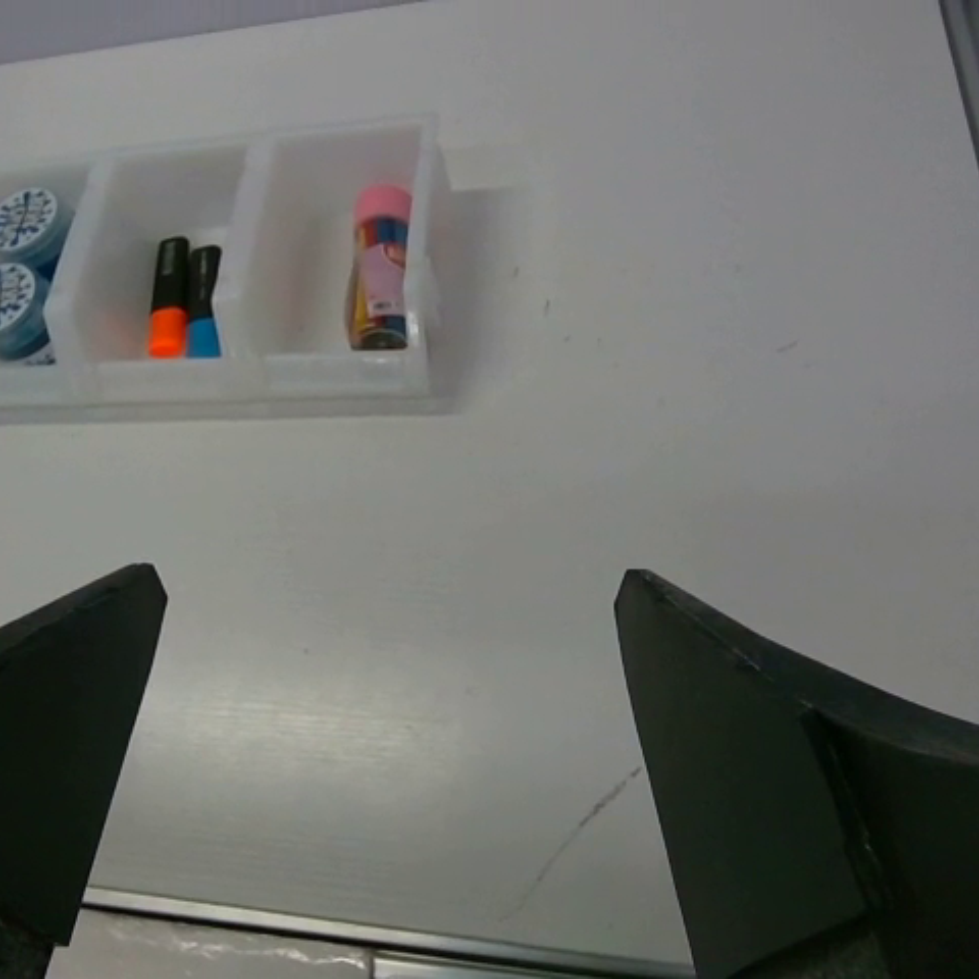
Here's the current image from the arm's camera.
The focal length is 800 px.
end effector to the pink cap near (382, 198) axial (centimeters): 40.6
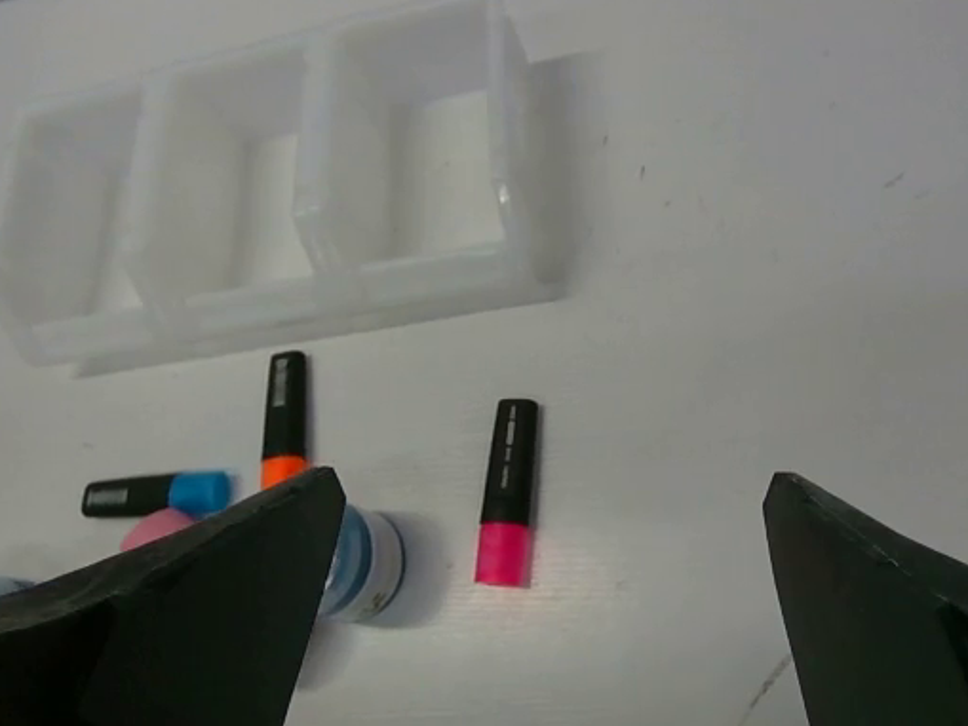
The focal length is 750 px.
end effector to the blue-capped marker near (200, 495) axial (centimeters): 16.3
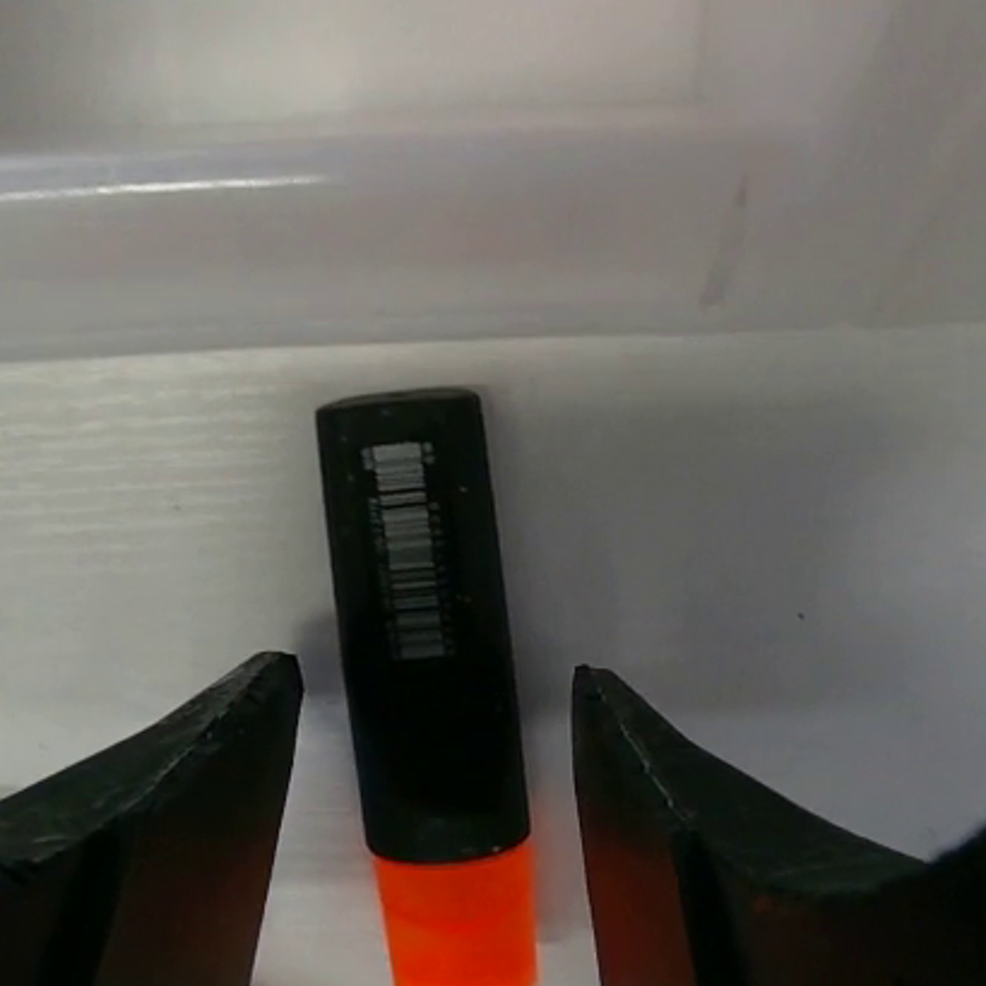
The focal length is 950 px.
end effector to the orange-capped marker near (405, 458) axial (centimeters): 1.4
